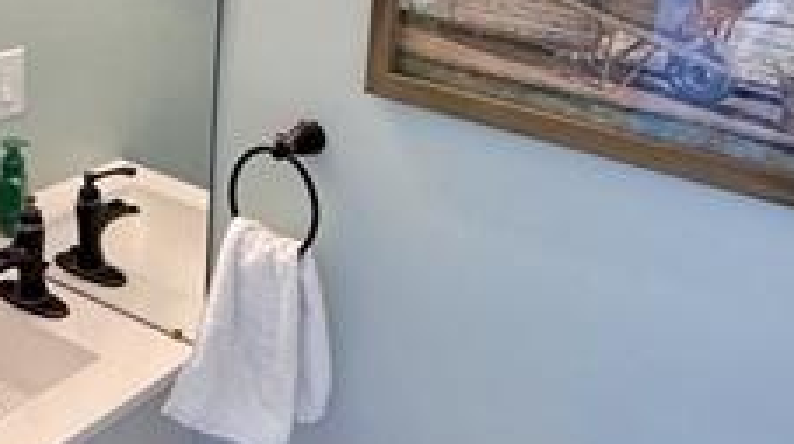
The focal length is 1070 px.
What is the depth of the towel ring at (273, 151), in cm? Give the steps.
Opposite edges: (305, 119), (304, 254)
Real size ≈ 18.2 cm
Apparent size = √((305 − 304)² + (254 − 119)²) = 135 px
Depth = focal length × real size / apparent size = 1070 × 18.2 / 135 = 144.3 cm
